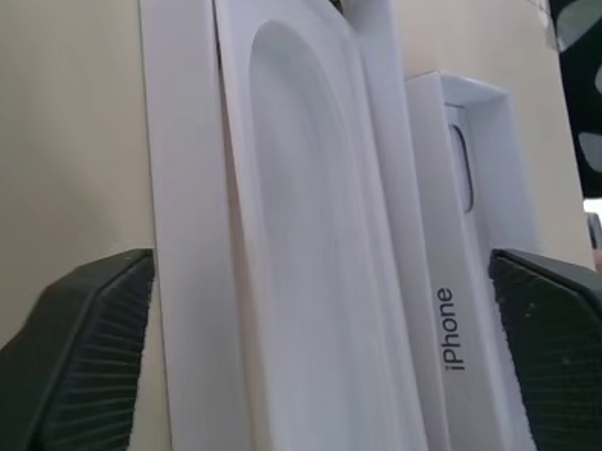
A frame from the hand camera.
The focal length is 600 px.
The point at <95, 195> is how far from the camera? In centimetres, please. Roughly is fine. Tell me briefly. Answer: From the lens, the point at <95, 195> is about 11 centimetres away.
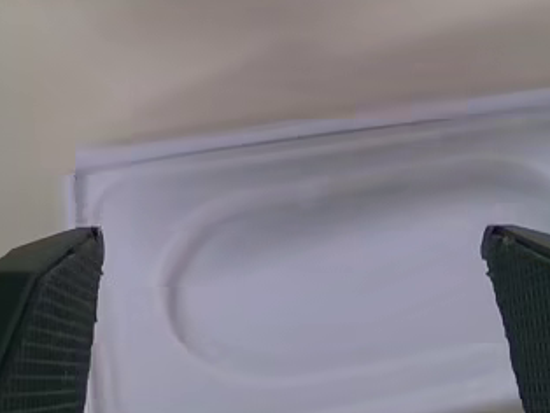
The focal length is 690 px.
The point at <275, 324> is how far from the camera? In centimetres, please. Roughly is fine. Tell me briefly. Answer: From the lens, the point at <275, 324> is about 19 centimetres away.
